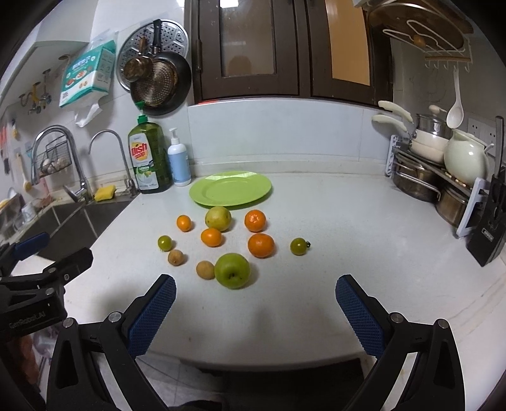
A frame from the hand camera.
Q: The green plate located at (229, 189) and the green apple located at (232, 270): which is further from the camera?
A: the green plate
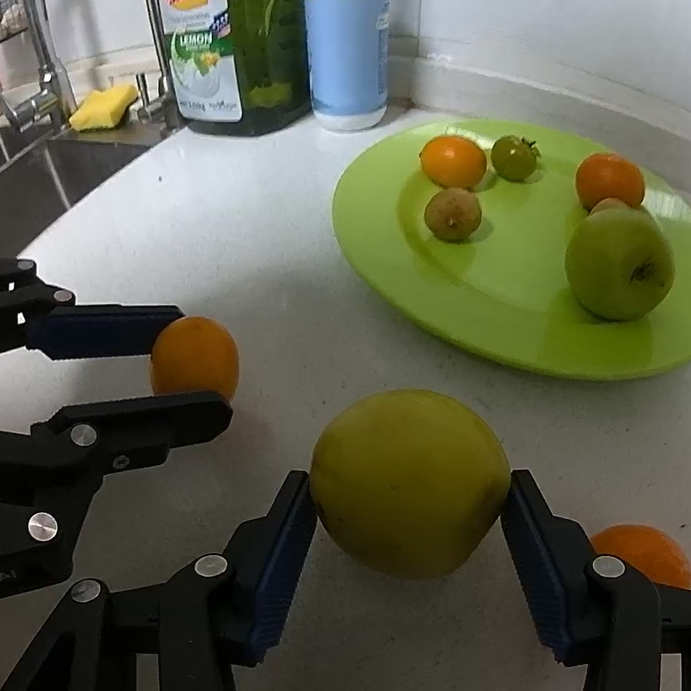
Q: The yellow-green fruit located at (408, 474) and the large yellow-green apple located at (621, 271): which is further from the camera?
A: the large yellow-green apple
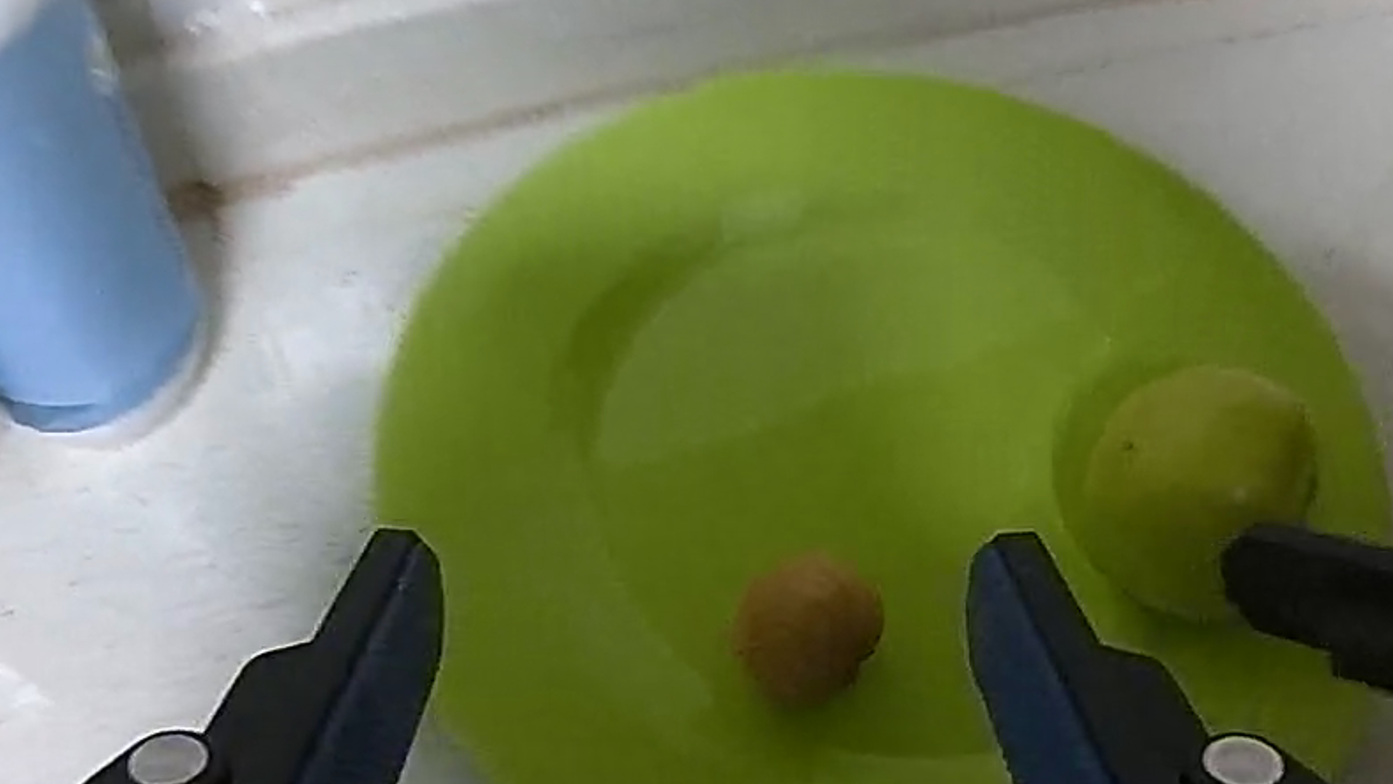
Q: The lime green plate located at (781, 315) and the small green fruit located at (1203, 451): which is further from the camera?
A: the lime green plate
